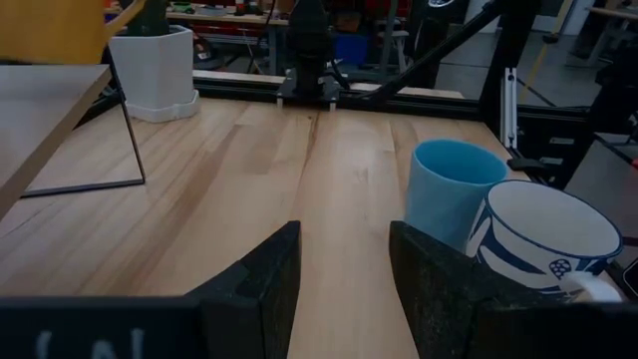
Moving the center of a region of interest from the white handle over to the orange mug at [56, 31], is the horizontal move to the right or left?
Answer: left
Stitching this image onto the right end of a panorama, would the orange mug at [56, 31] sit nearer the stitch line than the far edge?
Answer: yes
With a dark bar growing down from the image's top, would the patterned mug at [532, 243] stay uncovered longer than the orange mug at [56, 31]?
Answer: yes
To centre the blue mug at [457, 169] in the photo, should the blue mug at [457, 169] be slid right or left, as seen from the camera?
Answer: left
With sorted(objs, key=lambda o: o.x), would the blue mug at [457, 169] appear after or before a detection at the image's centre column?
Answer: after
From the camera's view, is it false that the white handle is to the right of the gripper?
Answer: no
